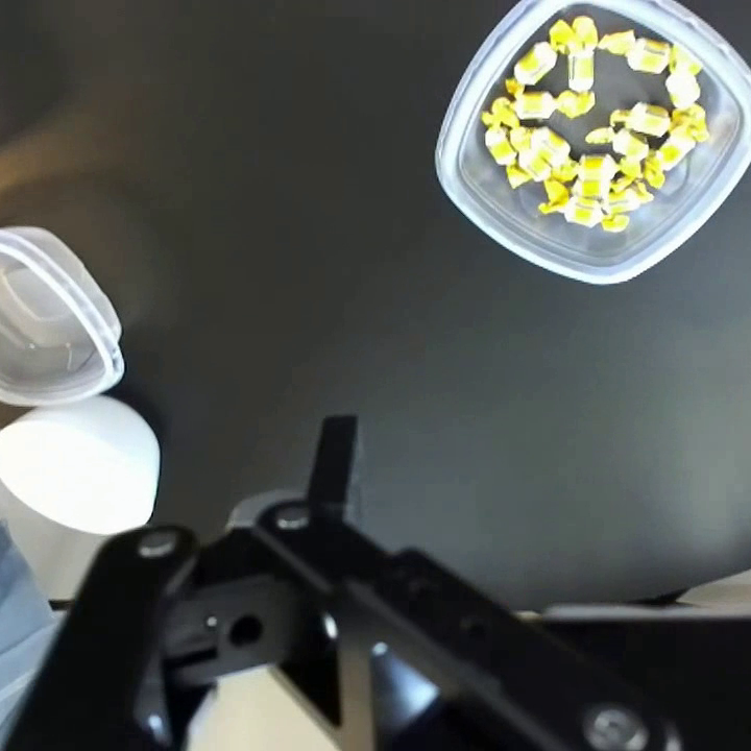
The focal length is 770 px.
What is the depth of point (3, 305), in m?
0.704
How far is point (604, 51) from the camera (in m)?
0.483
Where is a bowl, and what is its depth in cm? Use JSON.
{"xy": [602, 267], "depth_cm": 55.2}
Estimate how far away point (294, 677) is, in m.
0.113
